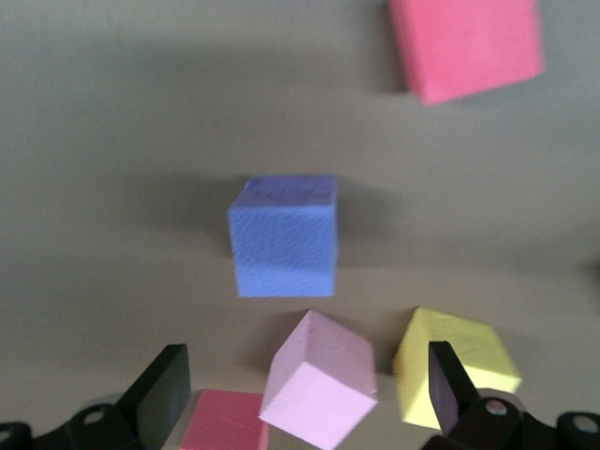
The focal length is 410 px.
If this image were projected onto a thin translucent screen, which side of the light blue block at 284,213 would the yellow block at 477,345 seem to be on, left or right, to someone standing beside the projector?
=> right
As a diptych made by cutting this image in two, which panel shows the pink block at 466,21, right or left?
=> right
If the pink block at 466,21 were knocked directly away from the light blue block at 284,213, would it slide toward the right or left edge of the picture?
=> right
Which is nearer to bumping into the top border of the picture: the pink block at 466,21 or the light blue block at 284,213?
=> the pink block
Would the pink block at 466,21 need a longer hook than the yellow block at 477,345 to pull it in to the camera?
=> no
